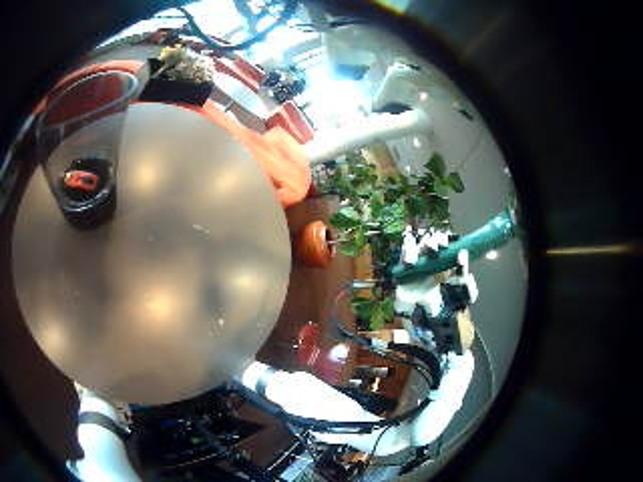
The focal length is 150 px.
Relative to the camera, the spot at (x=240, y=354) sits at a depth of 0.403 m.
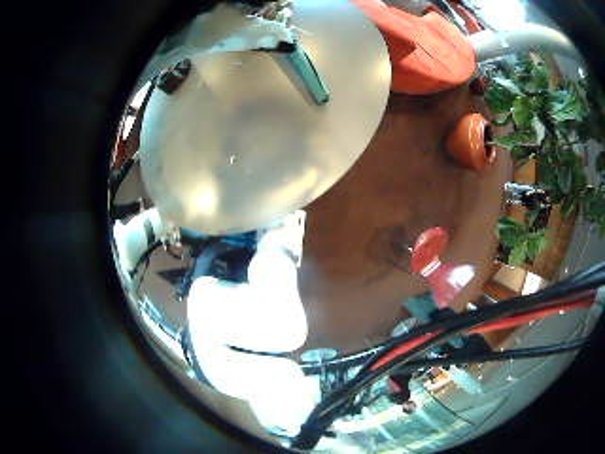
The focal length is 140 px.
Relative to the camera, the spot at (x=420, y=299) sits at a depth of 1.900 m.
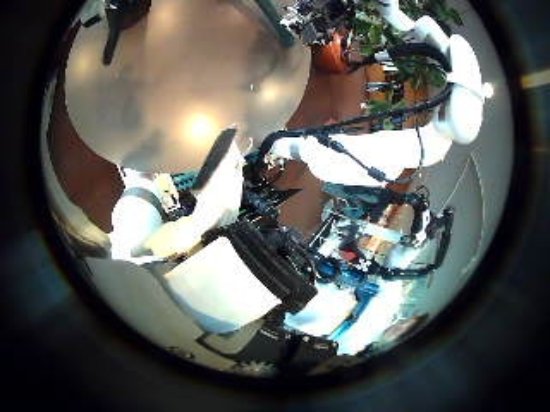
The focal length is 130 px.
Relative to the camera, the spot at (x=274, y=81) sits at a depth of 0.405 m.
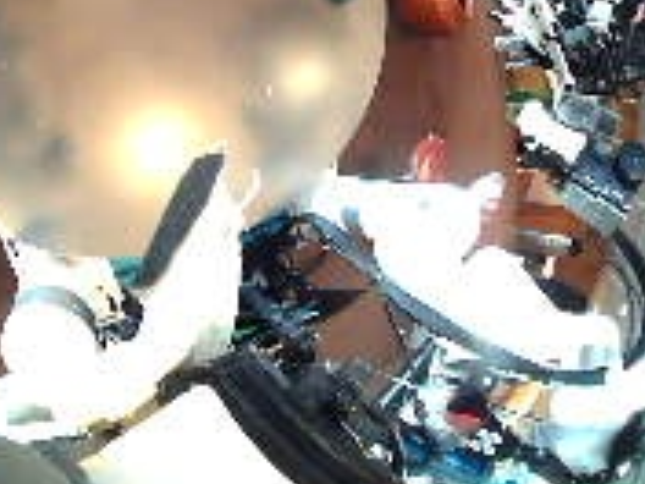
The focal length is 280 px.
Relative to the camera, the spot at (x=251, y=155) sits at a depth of 0.354 m.
